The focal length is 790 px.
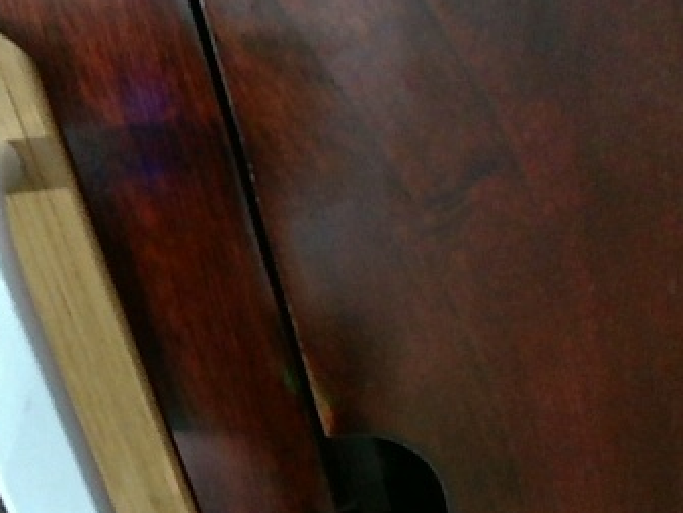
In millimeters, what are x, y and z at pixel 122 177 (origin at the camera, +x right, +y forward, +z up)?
(-38, 133, 14)

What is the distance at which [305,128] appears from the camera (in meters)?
0.137

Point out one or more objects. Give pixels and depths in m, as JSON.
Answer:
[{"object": "pale wood strip", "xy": [112, 436], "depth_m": 0.135}]

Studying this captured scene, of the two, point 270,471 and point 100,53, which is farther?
point 270,471

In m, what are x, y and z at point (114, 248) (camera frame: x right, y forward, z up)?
(-0.040, 0.135, 0.002)

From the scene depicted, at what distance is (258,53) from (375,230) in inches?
1.44

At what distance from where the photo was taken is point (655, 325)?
15.8cm

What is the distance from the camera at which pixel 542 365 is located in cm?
15.6

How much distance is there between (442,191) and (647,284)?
0.044 m

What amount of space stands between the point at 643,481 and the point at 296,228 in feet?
0.295

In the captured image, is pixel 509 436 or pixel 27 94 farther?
pixel 509 436

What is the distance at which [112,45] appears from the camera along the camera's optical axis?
0.421ft

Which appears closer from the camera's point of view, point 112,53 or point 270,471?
point 112,53

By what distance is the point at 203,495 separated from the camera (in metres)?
0.148

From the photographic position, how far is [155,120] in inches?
5.20

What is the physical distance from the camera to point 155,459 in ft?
0.449

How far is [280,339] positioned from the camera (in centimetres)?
14.5
